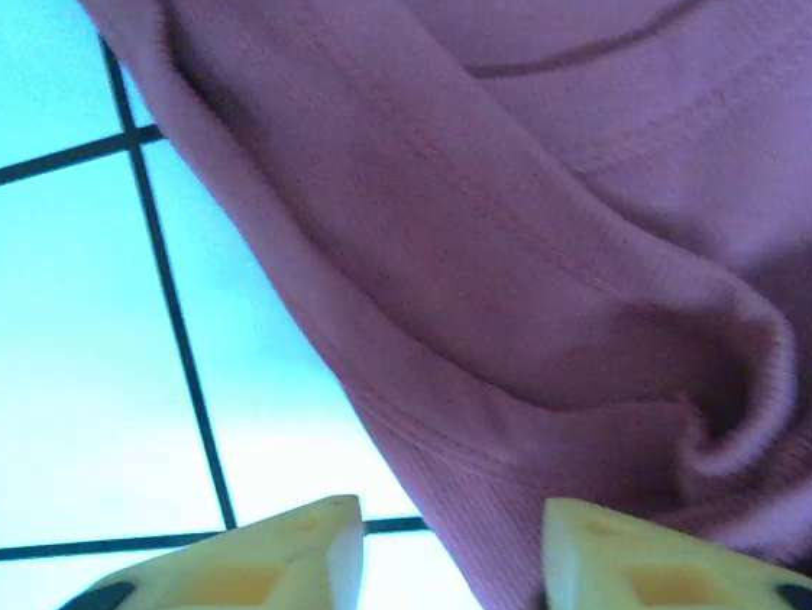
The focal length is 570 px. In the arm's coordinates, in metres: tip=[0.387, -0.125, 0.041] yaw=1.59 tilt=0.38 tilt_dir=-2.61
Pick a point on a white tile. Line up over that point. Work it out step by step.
White tile: pixel (91, 439)
Spot straight below the gripper: (480, 453)
Gap right in the image ≈ -0.104 m
Gap up in the image ≈ -0.006 m (measured parallel to the ground, though from here the point appears above the landing spot)
Image right, in the arm's axes = (cos(yaw), sin(yaw)) = (cos(1.59), sin(1.59)) = (-0.019, 1.000)
Image up, in the arm's axes = (-sin(yaw), cos(yaw)) = (-1.000, -0.019)
Move = gap right × image right + gap up × image up = -0.104 × (-0.019, 1.000) + (-0.006) × (-1.000, -0.019) = (0.008, -0.104) m
Goal = tip + move = (0.387, -0.125) + (0.008, -0.104) = (0.395, -0.229) m
Length of the move = √(0.008² + (-0.104)²) = 0.104 m
Lined up already (within 0.02 m)? 0.104 ≥ 0.02, so no
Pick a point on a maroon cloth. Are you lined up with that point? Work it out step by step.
Maroon cloth: pixel (578, 215)
Spot straight below the gripper: (480, 453)
Gap right in the image ≈ 0.019 m
Gap up in the image ≈ 0.051 m
Image right, in the arm's axes = (cos(yaw), sin(yaw)) = (cos(1.59), sin(1.59)) = (-0.019, 1.000)
Image up, in the arm's axes = (-sin(yaw), cos(yaw)) = (-1.000, -0.019)
Move = gap right × image right + gap up × image up = 0.019 × (-0.019, 1.000) + 0.051 × (-1.000, -0.019) = (-0.051, 0.018) m
Goal = tip + move = (0.387, -0.125) + (-0.051, 0.018) = (0.336, -0.107) m
Length of the move = √((-0.051)² + 0.018²) = 0.054 m
Lined up (within 0.02 m)? 0.054 ≥ 0.02, so no
